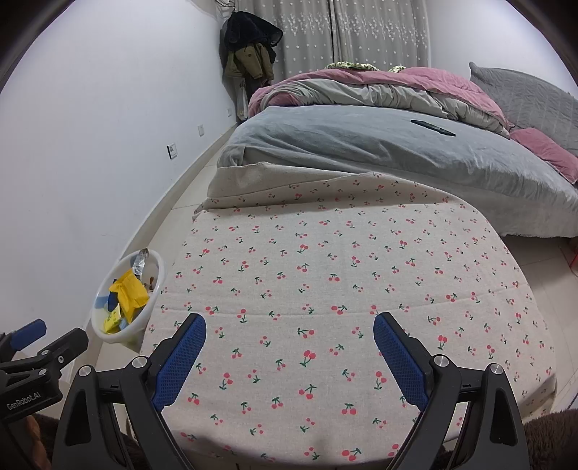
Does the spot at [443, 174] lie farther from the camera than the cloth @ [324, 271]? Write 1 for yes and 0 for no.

1

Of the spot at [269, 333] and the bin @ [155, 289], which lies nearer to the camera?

The closer one is the spot at [269, 333].

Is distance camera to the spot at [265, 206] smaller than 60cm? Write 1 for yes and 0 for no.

1

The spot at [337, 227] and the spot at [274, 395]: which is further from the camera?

The spot at [337, 227] is more distant.

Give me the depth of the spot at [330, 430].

Estimated at 14.8cm.

